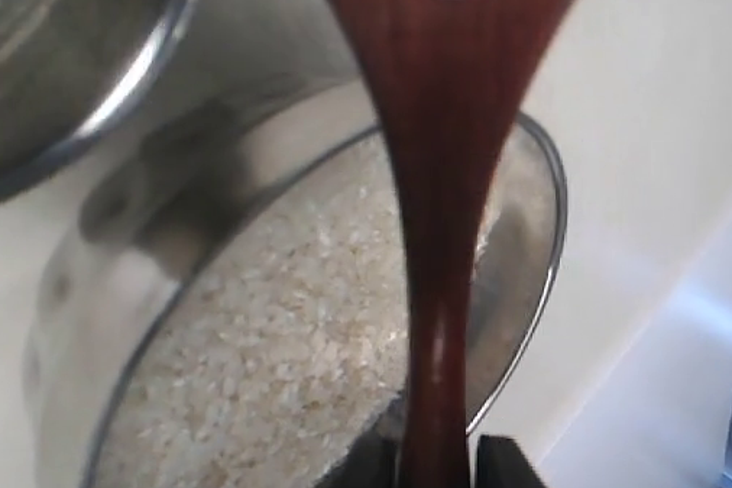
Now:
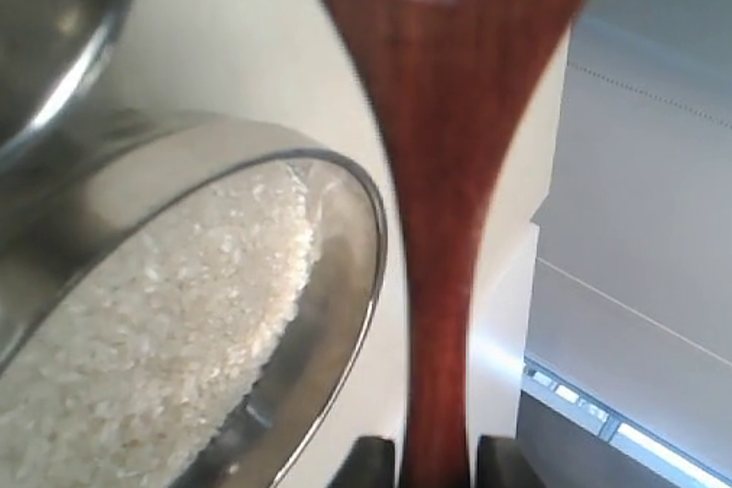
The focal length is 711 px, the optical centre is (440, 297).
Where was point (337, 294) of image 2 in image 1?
[516, 258]
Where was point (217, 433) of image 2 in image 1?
[397, 396]
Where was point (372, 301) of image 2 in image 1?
[554, 266]
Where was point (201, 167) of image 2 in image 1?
[346, 125]
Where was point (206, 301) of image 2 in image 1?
[379, 266]
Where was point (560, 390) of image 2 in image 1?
out of view
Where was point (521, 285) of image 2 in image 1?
out of view
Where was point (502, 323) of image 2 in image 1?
[719, 283]
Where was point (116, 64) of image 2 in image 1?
[287, 21]
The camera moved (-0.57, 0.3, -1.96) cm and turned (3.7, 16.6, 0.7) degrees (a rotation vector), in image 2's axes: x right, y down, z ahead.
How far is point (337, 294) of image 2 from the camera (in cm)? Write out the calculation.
Same point in image 1: (516, 258)
Lens distortion: small
Corrected for the turn = (516, 258) rotated by (-3.7, -16.6, -0.7) degrees = (308, 304)
Shift in x = 308 − 337 = -29 px
Pixels from centre = 308 − 440 = -132 px
Depth = (focal length × move right − pixels from centre × move ahead) / shift = (711 × (-0.57) − (-132) × (-1.96)) / (-29) = (-405.27 − 258.72) / (-29) = -663.99 / (-29) = 22.9 cm
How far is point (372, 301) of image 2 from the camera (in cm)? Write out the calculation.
Same point in image 1: (554, 266)
Lens distortion: small
Corrected for the turn = (554, 266) rotated by (-3.7, -16.6, -0.7) degrees = (346, 312)
Shift in x = 346 − 372 = -26 px
Pixels from centre = 346 − 440 = -94 px
Depth = (focal length × move right − pixels from centre × move ahead) / shift = (711 × (-0.57) − (-94) × (-1.96)) / (-26) = (-405.27 − 184.24) / (-26) = -589.51 / (-26) = 22.7 cm
